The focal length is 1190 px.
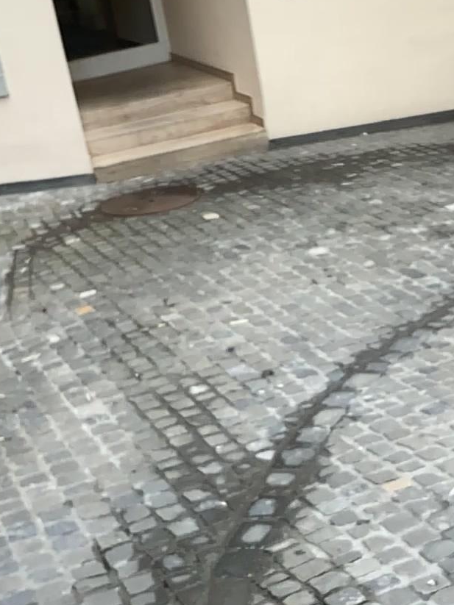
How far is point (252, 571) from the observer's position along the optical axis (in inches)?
129

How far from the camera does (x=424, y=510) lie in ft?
11.1

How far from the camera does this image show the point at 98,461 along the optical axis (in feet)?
13.7

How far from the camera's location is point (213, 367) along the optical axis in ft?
16.1
